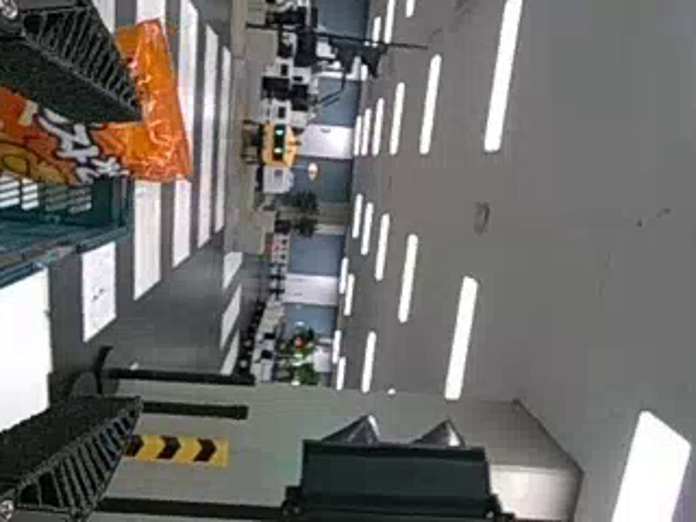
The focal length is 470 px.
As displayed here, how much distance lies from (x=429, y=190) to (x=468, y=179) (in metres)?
1.351

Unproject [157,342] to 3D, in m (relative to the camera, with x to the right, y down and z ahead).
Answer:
(-1.539, 0.660, 3.711)

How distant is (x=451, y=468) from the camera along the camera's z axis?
70.99 inches

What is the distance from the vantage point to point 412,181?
6.981m

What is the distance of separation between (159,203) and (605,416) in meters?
3.141

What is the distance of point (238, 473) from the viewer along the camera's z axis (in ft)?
8.030

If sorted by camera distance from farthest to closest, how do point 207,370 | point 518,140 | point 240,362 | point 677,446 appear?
point 240,362
point 207,370
point 518,140
point 677,446

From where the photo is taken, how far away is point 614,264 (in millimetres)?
2493

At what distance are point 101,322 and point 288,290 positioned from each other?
1012.9 centimetres

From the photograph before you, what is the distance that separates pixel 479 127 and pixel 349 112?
7.962 metres

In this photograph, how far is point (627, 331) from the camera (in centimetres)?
235.9

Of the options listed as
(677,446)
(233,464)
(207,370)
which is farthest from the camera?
(207,370)

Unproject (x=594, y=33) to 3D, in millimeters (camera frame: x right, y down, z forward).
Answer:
(1442, -1336, 2838)

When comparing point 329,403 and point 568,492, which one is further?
point 329,403

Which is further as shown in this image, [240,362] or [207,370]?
[240,362]

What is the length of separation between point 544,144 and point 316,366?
9776mm

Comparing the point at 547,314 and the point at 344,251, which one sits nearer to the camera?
the point at 547,314

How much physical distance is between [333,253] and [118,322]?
9.838m

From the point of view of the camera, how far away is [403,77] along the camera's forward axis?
26.258 feet

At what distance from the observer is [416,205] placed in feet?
21.639

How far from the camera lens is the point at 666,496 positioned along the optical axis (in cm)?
203.1

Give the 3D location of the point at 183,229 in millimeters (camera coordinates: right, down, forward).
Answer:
(-1513, -290, 4244)

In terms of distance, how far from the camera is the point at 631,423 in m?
2.275
